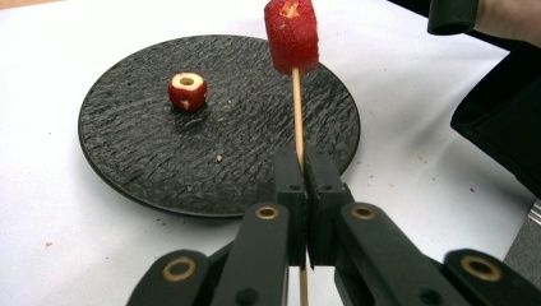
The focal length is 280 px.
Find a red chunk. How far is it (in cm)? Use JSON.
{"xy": [290, 14], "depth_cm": 9.7}
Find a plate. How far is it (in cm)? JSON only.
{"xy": [185, 161], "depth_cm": 18.6}
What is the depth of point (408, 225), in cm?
18.5
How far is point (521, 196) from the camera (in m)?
0.211
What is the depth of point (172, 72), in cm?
24.9
